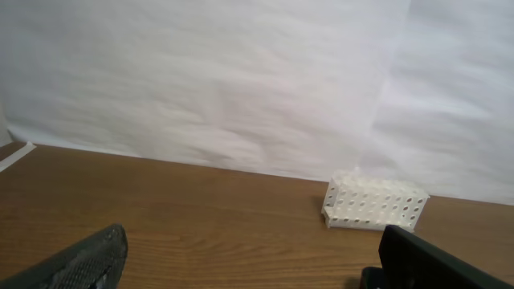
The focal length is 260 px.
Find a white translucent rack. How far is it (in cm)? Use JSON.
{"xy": [368, 203], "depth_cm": 49.6}
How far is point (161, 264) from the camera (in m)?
0.373
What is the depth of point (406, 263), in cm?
8.0
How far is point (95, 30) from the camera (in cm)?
54.7
